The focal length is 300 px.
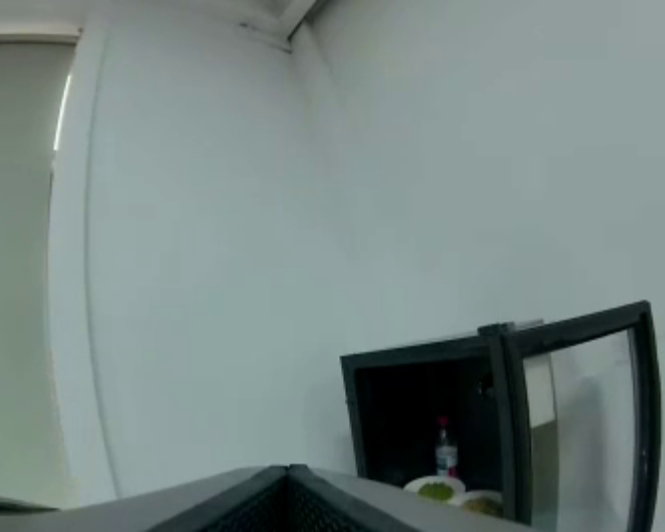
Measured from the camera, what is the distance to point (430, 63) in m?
1.020

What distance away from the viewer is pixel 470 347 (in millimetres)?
476

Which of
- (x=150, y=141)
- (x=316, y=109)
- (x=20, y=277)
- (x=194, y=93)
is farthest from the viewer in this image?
(x=316, y=109)

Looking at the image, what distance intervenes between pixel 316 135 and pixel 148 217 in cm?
87.6

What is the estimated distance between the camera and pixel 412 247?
3.416ft

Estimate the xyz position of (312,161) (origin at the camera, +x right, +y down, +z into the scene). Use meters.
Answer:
(-0.080, -0.453, 1.294)

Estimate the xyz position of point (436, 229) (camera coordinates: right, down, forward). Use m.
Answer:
(0.337, -0.124, 0.983)

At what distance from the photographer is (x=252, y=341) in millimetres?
851

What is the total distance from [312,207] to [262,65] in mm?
783

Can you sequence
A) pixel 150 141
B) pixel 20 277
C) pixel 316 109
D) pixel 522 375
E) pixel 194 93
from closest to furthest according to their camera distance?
pixel 522 375, pixel 20 277, pixel 150 141, pixel 194 93, pixel 316 109

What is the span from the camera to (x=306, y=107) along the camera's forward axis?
1412 mm

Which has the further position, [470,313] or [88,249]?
[470,313]

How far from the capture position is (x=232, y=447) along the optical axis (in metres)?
0.700

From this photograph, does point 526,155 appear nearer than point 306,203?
Yes

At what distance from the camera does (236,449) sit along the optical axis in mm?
705

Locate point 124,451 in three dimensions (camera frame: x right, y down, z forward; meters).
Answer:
(-0.490, 0.430, 0.526)

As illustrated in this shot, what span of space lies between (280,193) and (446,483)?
3.467 feet

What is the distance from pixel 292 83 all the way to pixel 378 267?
1018 mm

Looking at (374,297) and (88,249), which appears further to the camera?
(374,297)

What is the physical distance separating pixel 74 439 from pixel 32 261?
20.41 inches

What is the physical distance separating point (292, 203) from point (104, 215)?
64.8cm

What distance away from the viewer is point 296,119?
1.330m

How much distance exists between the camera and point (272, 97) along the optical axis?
128.5cm
